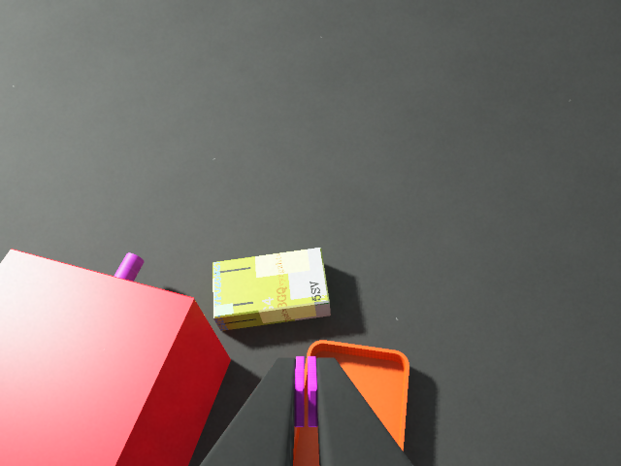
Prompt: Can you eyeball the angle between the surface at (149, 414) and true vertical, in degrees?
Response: 0 deg

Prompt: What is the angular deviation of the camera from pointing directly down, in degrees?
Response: 33 deg

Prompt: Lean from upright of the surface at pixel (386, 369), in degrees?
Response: 90 deg

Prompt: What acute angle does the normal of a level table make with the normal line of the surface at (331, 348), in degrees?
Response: 85 deg

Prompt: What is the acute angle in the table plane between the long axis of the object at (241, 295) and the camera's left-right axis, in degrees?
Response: 7 deg

